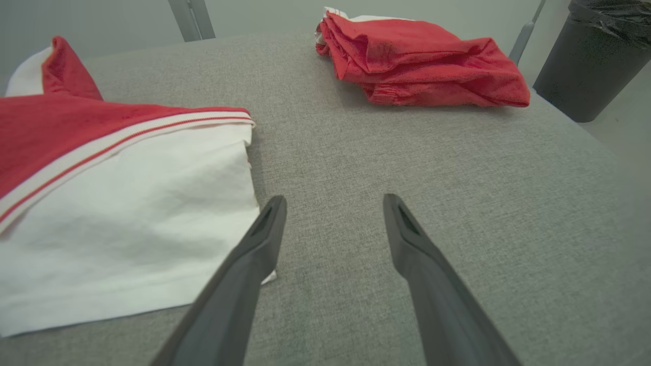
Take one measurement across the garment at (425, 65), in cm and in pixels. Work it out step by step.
Real size ~ 19.4 cm
Endpoints: (316, 50), (524, 80)
Size in pixels = sqrt((524 - 316)**2 + (80 - 50)**2) = 210 px
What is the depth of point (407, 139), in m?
0.193
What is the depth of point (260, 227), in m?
0.088
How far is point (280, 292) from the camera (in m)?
0.125
